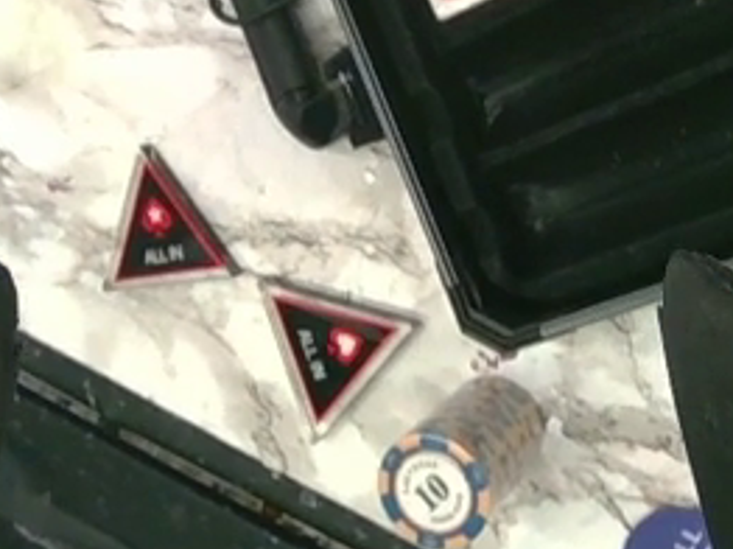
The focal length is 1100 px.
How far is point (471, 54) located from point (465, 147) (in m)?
0.036

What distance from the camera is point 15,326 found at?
15.1 centimetres

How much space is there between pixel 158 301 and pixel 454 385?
0.142 m

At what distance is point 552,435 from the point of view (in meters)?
0.428

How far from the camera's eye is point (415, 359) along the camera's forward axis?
0.446m

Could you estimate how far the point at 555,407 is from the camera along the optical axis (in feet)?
1.393

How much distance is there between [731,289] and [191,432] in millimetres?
406

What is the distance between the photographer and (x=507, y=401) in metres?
0.411

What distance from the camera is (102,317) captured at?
0.510 meters

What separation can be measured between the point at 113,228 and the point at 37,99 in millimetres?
71

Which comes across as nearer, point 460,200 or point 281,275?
point 460,200

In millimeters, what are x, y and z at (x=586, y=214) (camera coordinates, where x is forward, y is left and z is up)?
(391, -78, 22)

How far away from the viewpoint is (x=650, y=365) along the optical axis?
40.6cm

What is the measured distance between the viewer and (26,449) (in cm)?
54.6

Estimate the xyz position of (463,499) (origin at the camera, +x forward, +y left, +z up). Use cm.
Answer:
(37.3, -3.2, -7.4)

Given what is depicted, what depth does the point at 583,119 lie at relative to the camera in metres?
0.371

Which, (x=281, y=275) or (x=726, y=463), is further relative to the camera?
(x=281, y=275)

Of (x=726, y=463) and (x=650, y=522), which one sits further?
(x=650, y=522)

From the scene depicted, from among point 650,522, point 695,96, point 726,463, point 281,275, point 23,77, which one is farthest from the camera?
point 23,77

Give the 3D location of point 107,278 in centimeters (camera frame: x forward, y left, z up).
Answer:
(49.9, 11.6, -0.1)

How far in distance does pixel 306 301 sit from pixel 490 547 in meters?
0.122

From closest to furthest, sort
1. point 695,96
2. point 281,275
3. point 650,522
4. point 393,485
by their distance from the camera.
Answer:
point 695,96, point 393,485, point 650,522, point 281,275

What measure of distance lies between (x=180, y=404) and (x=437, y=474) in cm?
16.5
